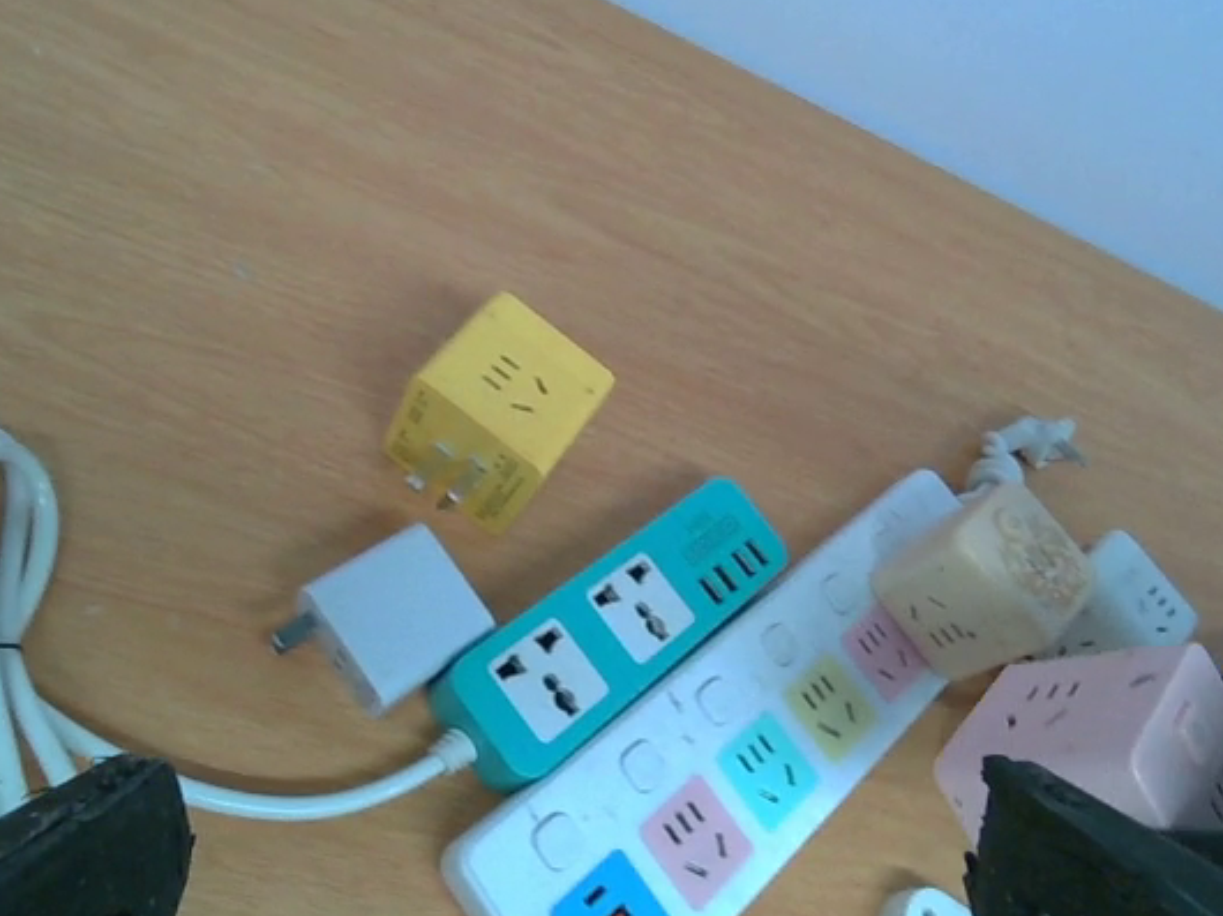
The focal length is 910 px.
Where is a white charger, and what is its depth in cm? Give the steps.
Pixel: (398, 612)
Opposite edges: (330, 659), (458, 569)
Apparent size = √((458 − 330)² + (659 − 569)²) = 156 px
Physical size ≈ 5.4 cm
Distance = focal length × physical size ÷ apparent size = 910 × 5.4 ÷ 156 = 31.5 cm
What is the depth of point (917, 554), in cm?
37.0
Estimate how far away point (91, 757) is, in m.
0.268
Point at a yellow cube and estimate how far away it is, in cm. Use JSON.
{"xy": [490, 416], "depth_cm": 32.2}
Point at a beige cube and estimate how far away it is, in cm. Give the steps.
Pixel: (981, 591)
Opposite edges: (914, 642), (1066, 532)
Apparent size = √((1066 − 914)² + (642 − 532)²) = 188 px
Physical size ≈ 7.5 cm
Distance = focal length × physical size ÷ apparent size = 910 × 7.5 ÷ 188 = 36.3 cm
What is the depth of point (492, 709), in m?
0.306
